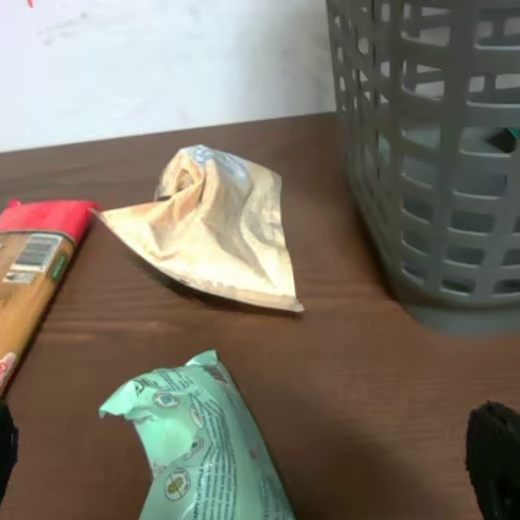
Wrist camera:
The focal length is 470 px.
Estimate how far the mint green packet sits to the left or right of the gripper tips.
=> left by 1.0 centimetres
Looking at the wrist camera feed, what's the up/down separation between the mint green packet and the gripper's pointing line?
=> down by 9.6 centimetres
Suppose you drive the end effector forward by 5 centimetres. Would you still come up short of the mint green packet? (yes/no)
=> yes
